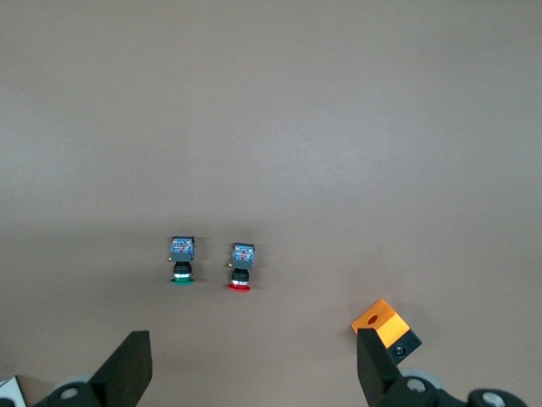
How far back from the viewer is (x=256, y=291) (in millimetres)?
605

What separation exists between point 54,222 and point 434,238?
650mm

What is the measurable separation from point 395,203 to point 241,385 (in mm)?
418

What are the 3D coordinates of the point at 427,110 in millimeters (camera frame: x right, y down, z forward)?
(262, -156, 584)

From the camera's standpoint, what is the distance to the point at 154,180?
59.2 cm

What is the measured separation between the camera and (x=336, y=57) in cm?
57.8

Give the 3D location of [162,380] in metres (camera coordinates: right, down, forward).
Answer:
(-0.191, 0.312, 0.615)

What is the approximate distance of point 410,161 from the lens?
1.936 ft

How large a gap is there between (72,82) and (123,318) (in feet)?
1.33

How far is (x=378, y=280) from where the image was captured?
60.4 centimetres

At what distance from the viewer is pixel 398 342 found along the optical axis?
0.53m

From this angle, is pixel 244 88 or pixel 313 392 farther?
pixel 313 392

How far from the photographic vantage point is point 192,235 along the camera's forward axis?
59.9 cm

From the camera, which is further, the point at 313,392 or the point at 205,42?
the point at 313,392

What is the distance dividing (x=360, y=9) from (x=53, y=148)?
0.56 m

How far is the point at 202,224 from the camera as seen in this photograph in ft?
1.96

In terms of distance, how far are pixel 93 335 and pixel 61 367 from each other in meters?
0.08

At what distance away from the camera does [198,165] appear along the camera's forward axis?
1.936 feet

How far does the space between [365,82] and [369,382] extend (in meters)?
0.54

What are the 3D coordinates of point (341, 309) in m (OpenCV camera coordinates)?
(0.123, 0.185, 0.608)
